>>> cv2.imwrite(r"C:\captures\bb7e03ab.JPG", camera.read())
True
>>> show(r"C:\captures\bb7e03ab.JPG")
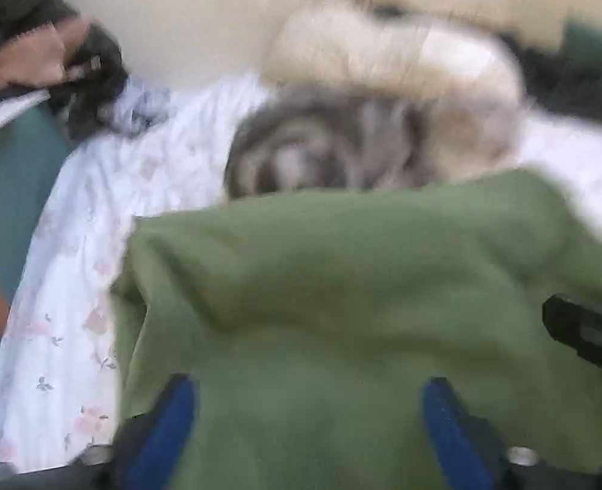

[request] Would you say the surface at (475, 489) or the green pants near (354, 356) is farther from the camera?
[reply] the green pants near (354, 356)
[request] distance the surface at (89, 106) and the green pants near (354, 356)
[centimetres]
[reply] 87.0 cm
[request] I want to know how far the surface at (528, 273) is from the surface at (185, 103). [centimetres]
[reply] 85.7 cm
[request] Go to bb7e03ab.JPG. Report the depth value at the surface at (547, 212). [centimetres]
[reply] 16.3 cm
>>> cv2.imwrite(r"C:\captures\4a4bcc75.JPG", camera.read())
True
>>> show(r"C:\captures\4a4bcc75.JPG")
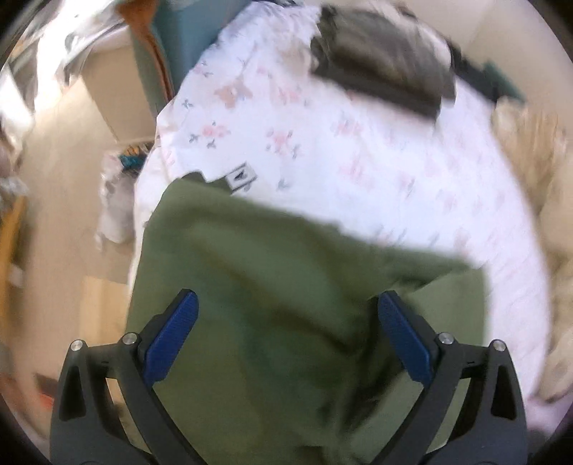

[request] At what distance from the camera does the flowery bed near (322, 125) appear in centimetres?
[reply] 29.6 cm
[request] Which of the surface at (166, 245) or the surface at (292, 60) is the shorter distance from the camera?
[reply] the surface at (166, 245)
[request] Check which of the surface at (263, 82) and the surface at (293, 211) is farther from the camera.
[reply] the surface at (263, 82)
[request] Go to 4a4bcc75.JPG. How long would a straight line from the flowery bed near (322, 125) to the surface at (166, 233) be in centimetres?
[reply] 25.6 cm
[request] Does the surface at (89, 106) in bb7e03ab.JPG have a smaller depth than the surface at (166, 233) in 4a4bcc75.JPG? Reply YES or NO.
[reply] NO
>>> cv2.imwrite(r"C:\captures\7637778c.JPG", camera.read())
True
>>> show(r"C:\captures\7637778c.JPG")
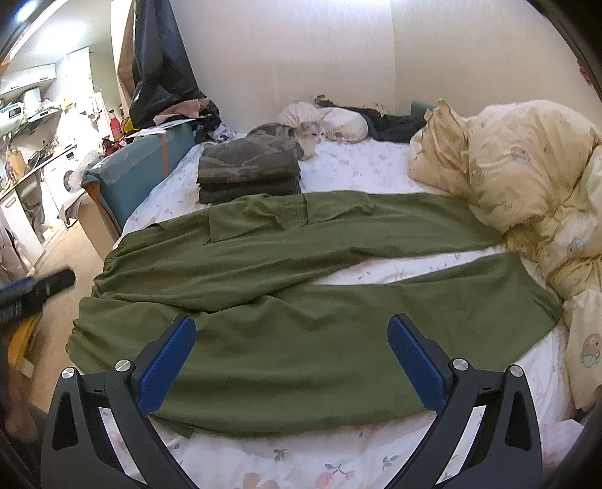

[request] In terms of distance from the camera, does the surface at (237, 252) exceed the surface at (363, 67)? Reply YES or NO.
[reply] NO
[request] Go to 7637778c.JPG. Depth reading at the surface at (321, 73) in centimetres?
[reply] 128.0 cm
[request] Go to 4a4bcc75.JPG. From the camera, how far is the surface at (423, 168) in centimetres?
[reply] 30.9 cm
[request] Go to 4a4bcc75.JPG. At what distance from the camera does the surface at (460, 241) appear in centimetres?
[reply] 27.0 cm
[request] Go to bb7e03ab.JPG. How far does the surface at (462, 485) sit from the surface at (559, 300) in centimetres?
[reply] 8.1 cm
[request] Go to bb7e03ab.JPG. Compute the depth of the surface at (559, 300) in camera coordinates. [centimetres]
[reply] 11.0 cm
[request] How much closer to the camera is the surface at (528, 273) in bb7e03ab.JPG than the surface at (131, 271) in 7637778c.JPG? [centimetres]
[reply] 23.9 cm
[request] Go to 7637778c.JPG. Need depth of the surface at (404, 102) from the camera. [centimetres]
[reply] 134.9 cm
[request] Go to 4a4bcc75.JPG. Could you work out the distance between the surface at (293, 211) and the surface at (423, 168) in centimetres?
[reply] 24.5 cm
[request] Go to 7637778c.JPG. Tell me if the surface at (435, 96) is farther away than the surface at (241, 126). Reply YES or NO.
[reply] NO
